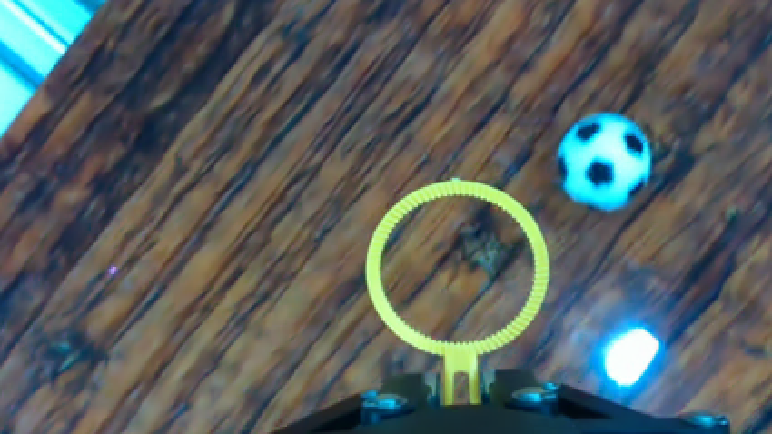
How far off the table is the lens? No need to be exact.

13 in

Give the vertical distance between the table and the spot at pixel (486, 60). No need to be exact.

0 in

